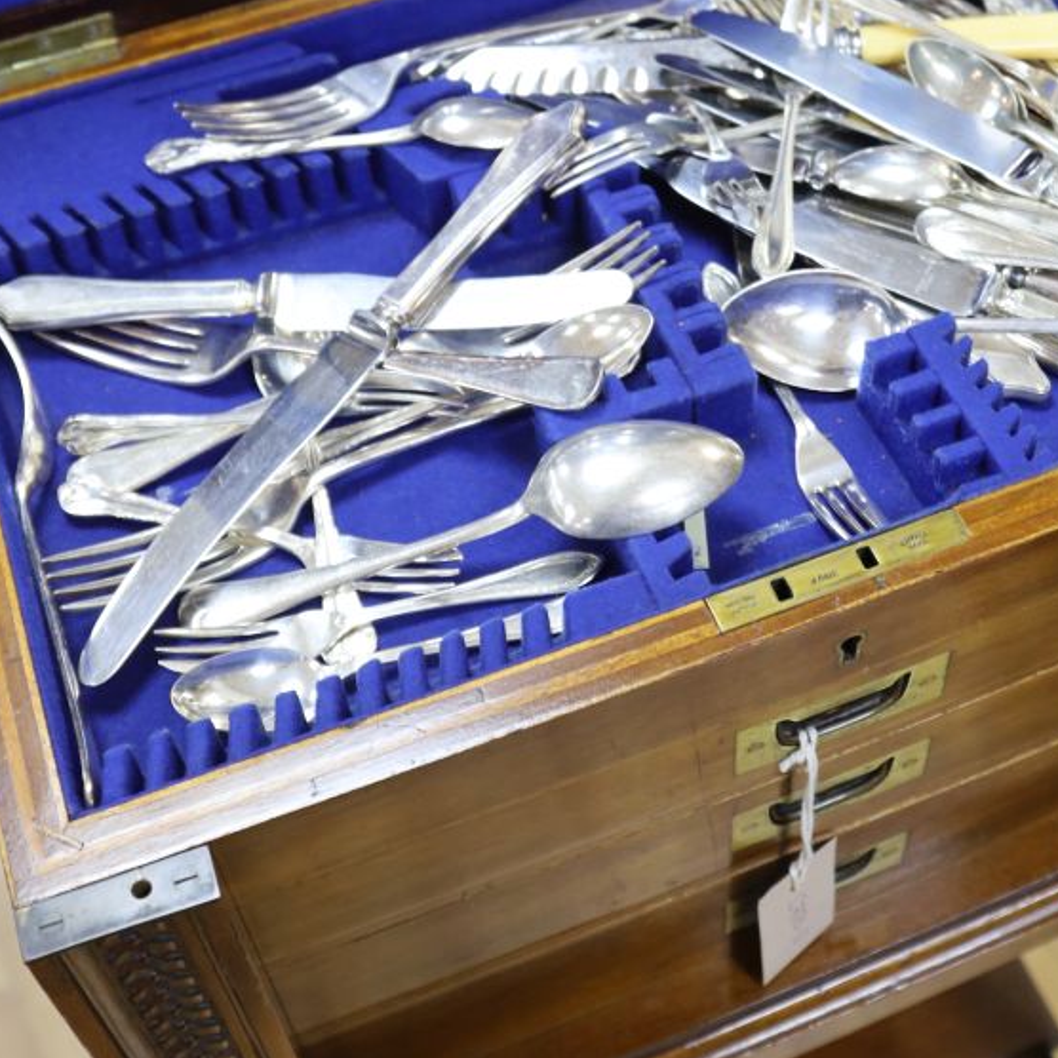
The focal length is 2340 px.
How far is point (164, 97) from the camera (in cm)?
85.4
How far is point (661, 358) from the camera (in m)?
0.762
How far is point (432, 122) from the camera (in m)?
0.843
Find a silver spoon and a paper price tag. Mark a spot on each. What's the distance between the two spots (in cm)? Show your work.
Silver spoon: at (556, 493), depth ~ 72.7 cm
Paper price tag: at (800, 878), depth ~ 78.3 cm
Offset across the image ~ 15.7 cm
Depth offset = 78.3 - 72.7 = 5.6 cm
Distance = sqrt(offset across the image**2 + depth offset**2) = sqrt(15.7**2 + 5.6**2) = 16.7 cm
